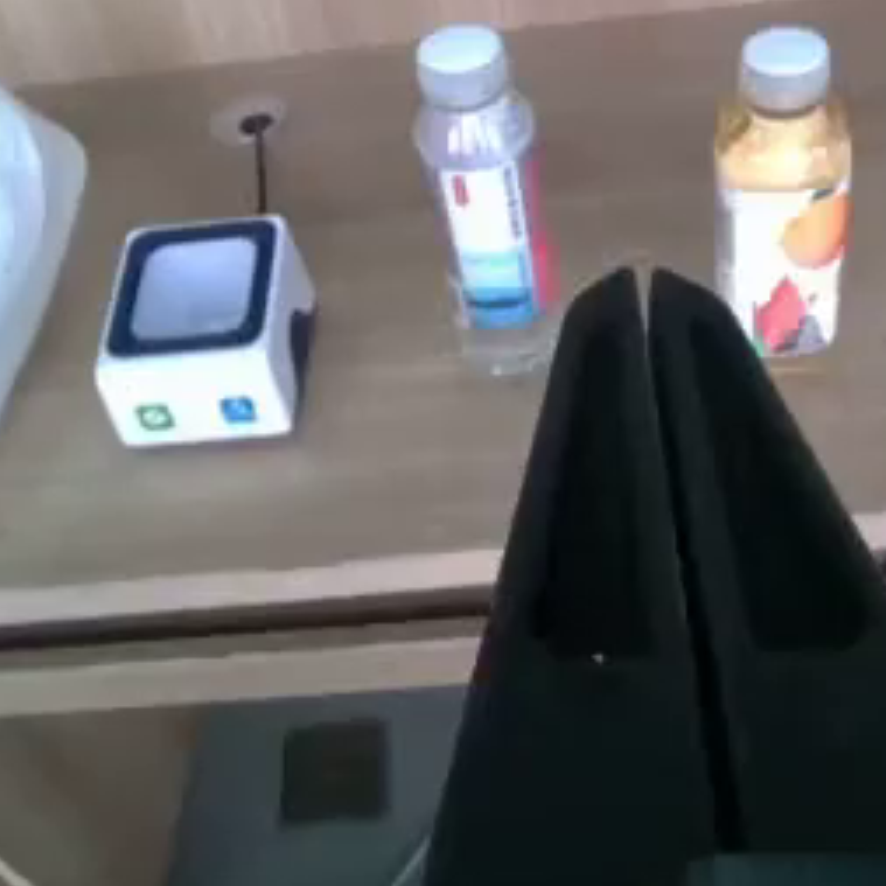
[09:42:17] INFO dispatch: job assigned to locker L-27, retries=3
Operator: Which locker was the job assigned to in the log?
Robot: The job was assigned to locker L-27.
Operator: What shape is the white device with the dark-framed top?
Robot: Roughly a cube with rounded edges.
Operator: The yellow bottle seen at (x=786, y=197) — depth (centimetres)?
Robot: Around 54.0 cm
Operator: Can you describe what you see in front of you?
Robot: Two capped bottles, one clear and one orange-coloured, stand on a wood-look surface beside a white box-like device with a dark-framed top. Part of a pale object shows at the left edge, and your black gripper fingers reach in from the bottom right.
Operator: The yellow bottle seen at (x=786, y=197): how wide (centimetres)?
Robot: Around 6.4 cm
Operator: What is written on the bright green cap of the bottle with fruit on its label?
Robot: That cap is whitish-grey, not green.
